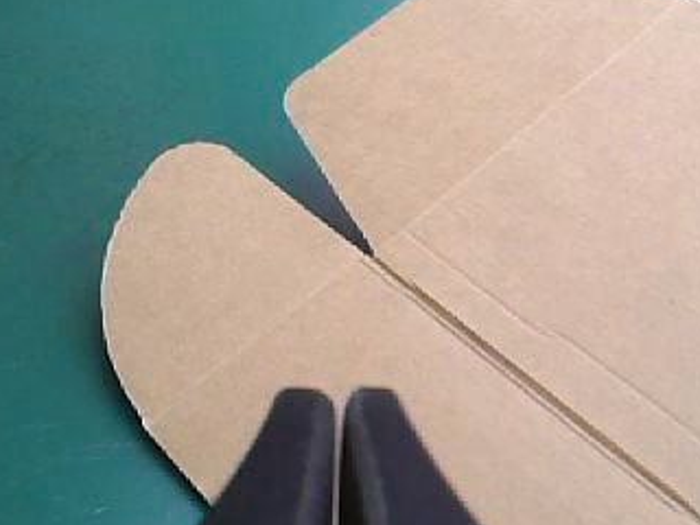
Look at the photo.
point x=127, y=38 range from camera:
55.2 cm.
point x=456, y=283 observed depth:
37.1 cm.
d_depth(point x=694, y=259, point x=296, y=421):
25.4 cm.
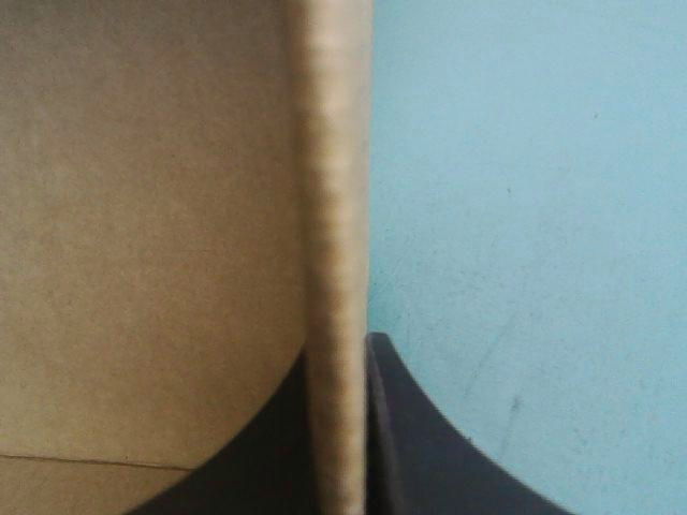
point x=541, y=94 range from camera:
39.5 cm.
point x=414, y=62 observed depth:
40.6 cm.
